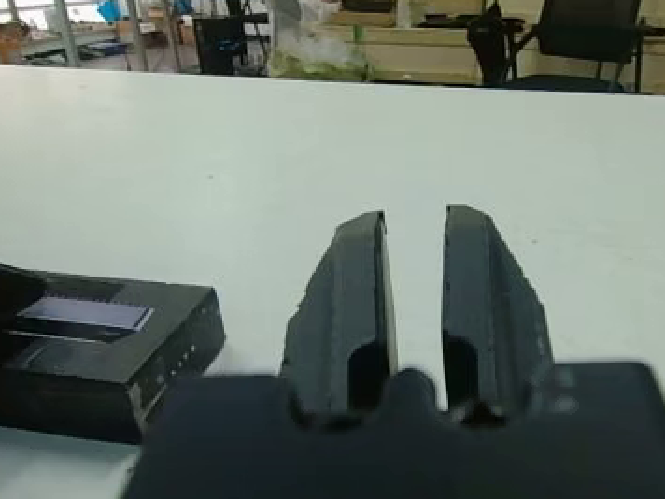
| the surface at (129, 184) distance from lens | 0.41 meters |
| camera depth of the surface at (473, 10) | 2.41 meters |
| closer to viewer the surface at (492, 150) vs the surface at (527, 36) | the surface at (492, 150) |
| the surface at (28, 42) distance from viewpoint | 3.74 meters |
| farther item, the surface at (25, 47) vs the surface at (40, 370) | the surface at (25, 47) |
